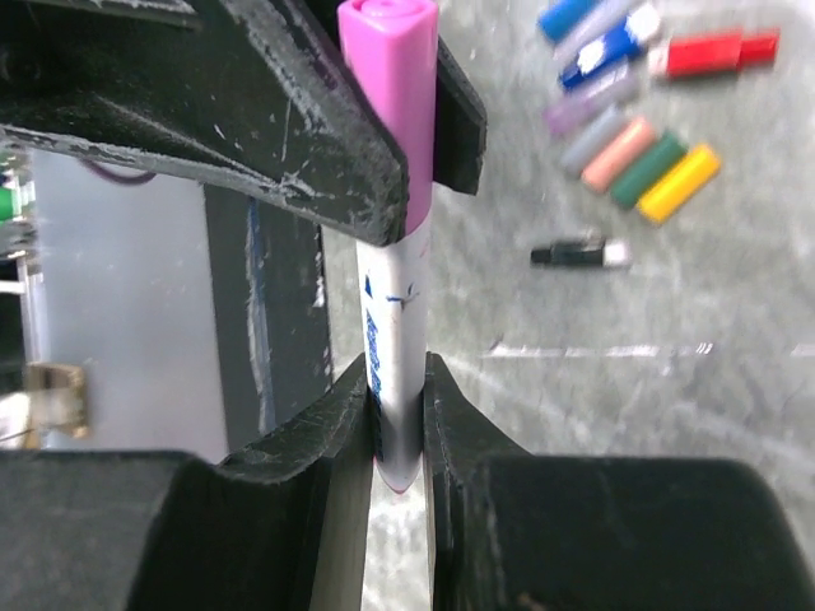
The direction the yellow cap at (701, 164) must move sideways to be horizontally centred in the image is left.
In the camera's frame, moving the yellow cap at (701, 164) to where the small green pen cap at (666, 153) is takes 10 millimetres left, 6 millimetres up and 7 millimetres forward.
